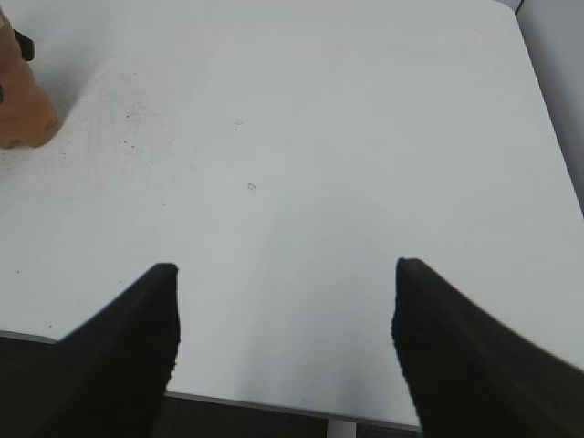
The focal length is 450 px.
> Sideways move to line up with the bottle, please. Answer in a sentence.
For the fingers to line up with the bottle, the hand should shift 22.1 centimeters left.
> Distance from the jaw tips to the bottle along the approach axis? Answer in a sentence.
In the gripper's forward direction, the gap from the tips to the bottle measures 29.5 centimeters.
